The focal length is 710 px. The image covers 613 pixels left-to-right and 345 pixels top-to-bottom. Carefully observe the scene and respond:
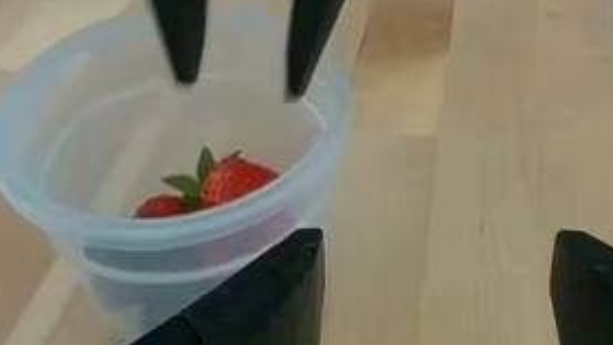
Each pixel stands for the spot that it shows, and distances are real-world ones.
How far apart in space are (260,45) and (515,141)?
0.14 m

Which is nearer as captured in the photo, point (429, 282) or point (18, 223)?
point (429, 282)

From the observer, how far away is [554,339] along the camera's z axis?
249mm

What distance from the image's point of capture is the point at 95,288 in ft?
0.73

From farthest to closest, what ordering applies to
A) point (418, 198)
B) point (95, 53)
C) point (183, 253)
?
point (418, 198) → point (95, 53) → point (183, 253)

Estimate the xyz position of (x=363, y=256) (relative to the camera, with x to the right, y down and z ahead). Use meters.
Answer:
(0.023, 0.033, 0.282)

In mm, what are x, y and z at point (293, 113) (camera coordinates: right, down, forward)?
(-4, -22, 263)

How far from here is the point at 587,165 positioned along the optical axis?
310mm

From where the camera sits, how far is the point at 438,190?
12.01 inches

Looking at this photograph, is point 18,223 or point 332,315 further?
point 18,223

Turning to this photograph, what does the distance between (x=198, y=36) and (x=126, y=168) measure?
0.07 m

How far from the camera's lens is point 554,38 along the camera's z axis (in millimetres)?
383

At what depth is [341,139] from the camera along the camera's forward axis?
21.1cm

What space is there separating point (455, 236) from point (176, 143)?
11.6 cm

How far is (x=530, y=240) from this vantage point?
0.925 ft

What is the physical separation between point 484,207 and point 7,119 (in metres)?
0.18

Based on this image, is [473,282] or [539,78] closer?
[473,282]

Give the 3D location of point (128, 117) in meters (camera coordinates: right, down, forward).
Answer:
(-0.063, -0.020, 0.264)

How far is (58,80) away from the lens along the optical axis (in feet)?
0.79

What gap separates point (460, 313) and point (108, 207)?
0.13 m

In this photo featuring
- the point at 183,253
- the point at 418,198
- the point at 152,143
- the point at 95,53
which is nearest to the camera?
the point at 183,253

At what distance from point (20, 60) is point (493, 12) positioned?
262 millimetres

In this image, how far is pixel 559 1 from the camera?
41.1 cm
